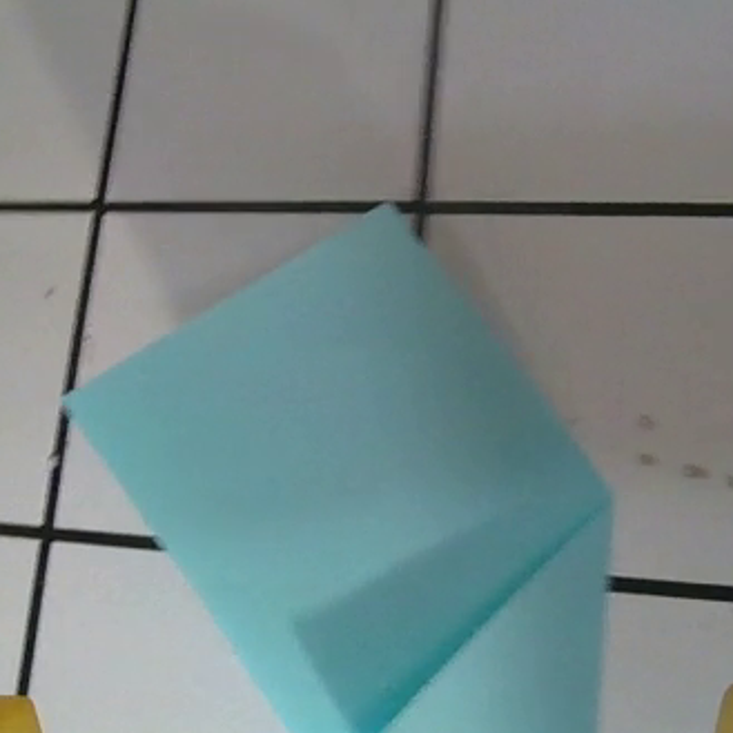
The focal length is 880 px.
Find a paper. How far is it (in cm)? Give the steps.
Position in the image: (348, 466)
Edges: (269, 701), (605, 486)
Apparent size = sqrt((605 - 269)^2 + (701 - 486)^2) = 399 px
Real size ≈ 9.8 cm
Distance = focal length * real size / apparent size = 880 * 9.8 / 399 = 21.6 cm
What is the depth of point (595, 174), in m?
0.24
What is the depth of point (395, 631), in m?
0.20
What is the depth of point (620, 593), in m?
0.22
